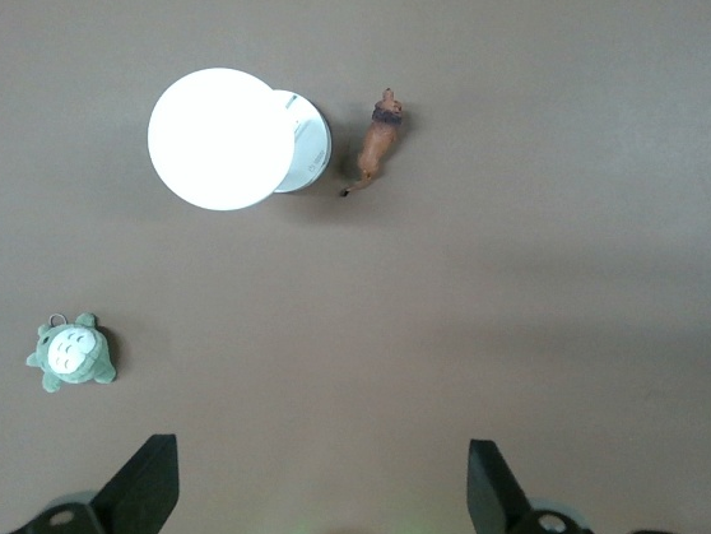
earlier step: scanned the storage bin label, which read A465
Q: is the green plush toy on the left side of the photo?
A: yes, it's on the left
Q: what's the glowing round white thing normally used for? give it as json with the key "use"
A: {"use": "giving light"}
Q: I want to know how far the reddish-brown lion statue located at x=379, y=148 is from the camera. I need it in m. Use a full sentence.
A: Along the camera's viewing axis, the reddish-brown lion statue located at x=379, y=148 is 0.555 m out.
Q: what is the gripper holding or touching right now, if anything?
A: the gripper isn't holding or touching anything.
Q: The surface at x=639, y=91: more than 0.25 m from the lens or not? Write 1 for yes and 0 for no.
A: 1
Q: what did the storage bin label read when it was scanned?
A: A465
